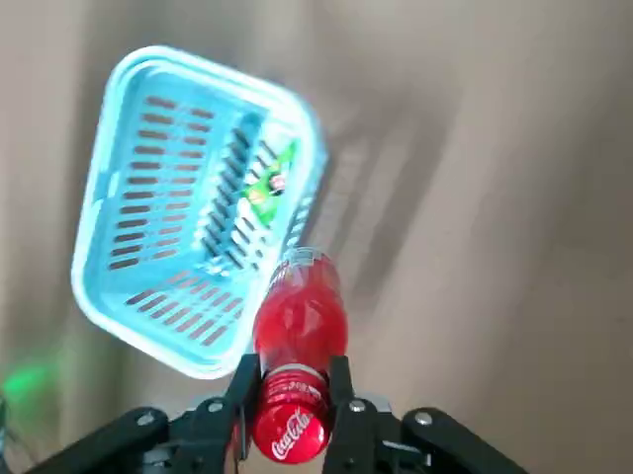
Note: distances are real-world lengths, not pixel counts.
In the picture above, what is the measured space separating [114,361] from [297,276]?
652 mm

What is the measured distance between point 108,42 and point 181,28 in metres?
0.13

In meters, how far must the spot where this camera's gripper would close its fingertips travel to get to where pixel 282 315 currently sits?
0.03

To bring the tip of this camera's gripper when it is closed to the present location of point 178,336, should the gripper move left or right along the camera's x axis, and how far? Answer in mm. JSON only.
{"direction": "left", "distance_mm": 158}

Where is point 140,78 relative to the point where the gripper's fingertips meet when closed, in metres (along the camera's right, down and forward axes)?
(-0.176, -0.222, 0.240)

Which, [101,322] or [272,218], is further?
[272,218]

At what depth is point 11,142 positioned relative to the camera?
2.237ft

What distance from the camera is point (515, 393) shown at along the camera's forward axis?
508mm

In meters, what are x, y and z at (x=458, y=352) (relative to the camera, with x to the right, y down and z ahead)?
(0.192, 0.155, 0.520)

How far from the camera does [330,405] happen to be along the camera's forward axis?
118 millimetres

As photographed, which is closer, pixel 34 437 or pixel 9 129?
pixel 9 129

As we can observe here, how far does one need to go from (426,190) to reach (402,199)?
34mm

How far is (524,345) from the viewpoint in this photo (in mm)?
494

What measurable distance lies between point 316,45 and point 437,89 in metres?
0.17

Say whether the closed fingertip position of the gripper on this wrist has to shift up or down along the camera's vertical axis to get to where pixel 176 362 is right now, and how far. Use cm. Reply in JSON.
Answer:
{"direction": "down", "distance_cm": 8.5}

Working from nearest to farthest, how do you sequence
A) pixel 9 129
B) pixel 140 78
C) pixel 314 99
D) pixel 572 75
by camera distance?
pixel 140 78 → pixel 572 75 → pixel 314 99 → pixel 9 129

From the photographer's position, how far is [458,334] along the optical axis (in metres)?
0.52

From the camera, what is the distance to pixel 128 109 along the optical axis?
40.7 cm

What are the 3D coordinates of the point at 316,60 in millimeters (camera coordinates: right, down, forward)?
(-2, -237, 507)

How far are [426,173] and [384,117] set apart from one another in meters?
0.09

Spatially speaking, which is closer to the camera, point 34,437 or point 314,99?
point 314,99

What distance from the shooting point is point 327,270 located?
0.773 feet

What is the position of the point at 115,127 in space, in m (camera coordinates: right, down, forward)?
(-0.216, -0.118, 0.405)

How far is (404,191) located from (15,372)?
0.86 metres

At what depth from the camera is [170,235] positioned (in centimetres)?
56.0

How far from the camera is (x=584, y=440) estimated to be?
0.49 m

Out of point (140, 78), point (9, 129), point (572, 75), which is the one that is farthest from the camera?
point (9, 129)
